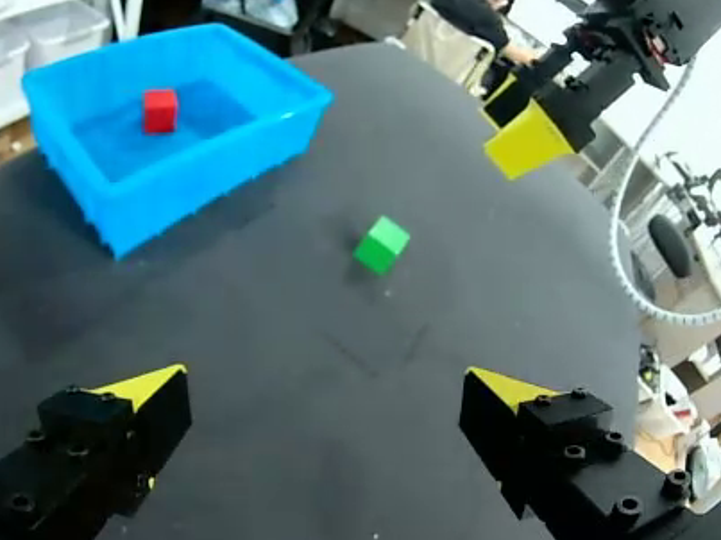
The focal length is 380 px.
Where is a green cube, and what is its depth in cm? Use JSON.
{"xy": [378, 251], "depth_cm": 29.9}
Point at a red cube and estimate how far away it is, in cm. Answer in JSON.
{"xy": [160, 101], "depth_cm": 29.9}
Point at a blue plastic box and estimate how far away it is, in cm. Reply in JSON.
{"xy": [251, 109], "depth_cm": 38.2}
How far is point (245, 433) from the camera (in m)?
0.193
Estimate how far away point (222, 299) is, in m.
0.244
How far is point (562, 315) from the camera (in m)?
0.375
